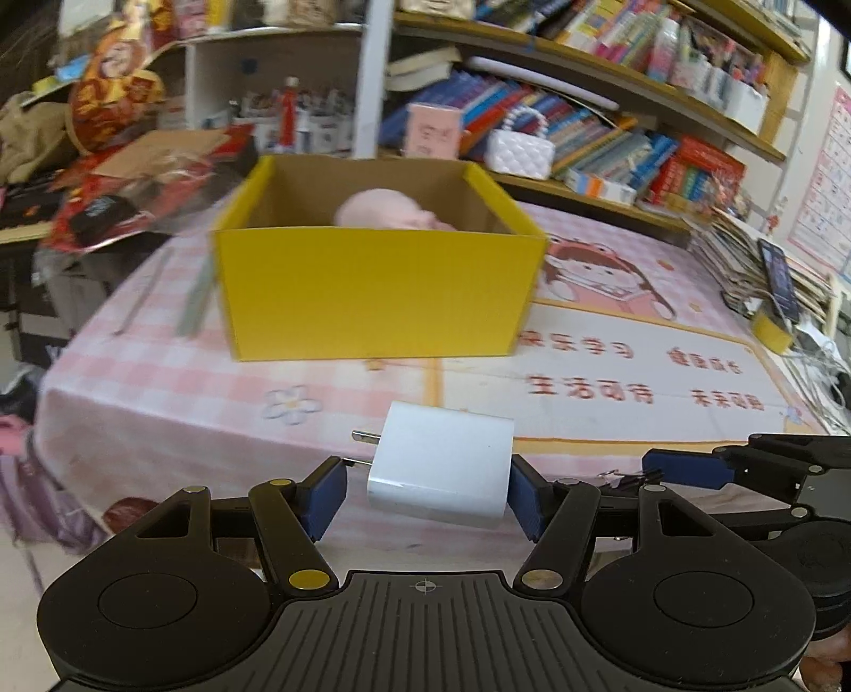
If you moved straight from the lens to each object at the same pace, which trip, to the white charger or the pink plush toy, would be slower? the pink plush toy
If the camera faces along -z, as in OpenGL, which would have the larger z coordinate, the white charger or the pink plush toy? the white charger
